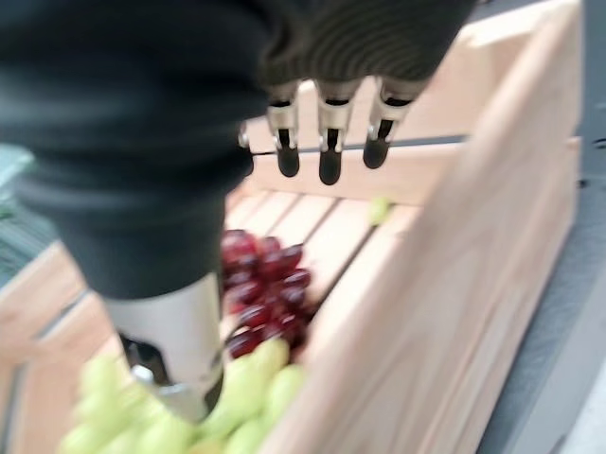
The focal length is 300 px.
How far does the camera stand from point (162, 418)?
15.6cm

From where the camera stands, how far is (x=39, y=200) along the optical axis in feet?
0.166

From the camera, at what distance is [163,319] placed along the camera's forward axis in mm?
73

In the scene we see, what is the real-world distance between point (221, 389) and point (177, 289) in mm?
48

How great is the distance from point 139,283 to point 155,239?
1.3cm

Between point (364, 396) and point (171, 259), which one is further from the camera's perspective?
point (364, 396)

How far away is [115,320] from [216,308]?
0.94 inches

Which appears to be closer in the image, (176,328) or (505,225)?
(176,328)

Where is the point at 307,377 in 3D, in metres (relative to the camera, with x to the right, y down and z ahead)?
(0.005, 0.037, 0.081)

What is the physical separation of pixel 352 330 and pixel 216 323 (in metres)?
0.038

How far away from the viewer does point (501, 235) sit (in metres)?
0.127

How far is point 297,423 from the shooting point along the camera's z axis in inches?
2.91

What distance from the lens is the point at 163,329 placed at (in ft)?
0.245

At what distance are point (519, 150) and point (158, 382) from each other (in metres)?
0.149

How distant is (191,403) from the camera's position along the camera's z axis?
9.1 centimetres

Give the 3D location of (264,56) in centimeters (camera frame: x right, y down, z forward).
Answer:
(-0.5, -3.8, 6.3)

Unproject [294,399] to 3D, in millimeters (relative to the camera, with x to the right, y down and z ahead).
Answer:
(2, 41, 79)

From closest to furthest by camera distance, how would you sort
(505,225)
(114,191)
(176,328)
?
1. (114,191)
2. (176,328)
3. (505,225)

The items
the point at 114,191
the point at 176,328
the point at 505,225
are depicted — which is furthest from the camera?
the point at 505,225

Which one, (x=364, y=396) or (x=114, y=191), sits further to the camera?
(x=364, y=396)

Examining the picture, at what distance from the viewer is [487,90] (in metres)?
0.168

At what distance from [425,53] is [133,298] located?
0.092 metres

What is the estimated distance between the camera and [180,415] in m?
0.095
